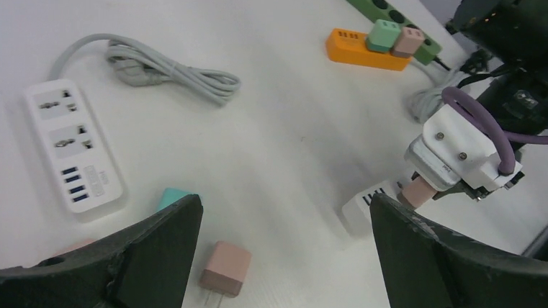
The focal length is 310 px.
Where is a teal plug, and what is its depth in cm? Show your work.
Position in the image: (384, 33)
Edge pixels: (371, 30), (394, 43)
Apparent span = √((394 − 371)² + (43 − 30)²) = 26 px
Physical span ≈ 4.5 cm
Distance from the camera = focal length × physical span ÷ apparent span = 310 × 4.5 ÷ 26 = 53.7 cm
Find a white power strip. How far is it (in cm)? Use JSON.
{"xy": [83, 171], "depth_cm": 30.4}
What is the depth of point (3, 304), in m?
0.05
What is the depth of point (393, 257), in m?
0.12
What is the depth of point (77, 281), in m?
0.06
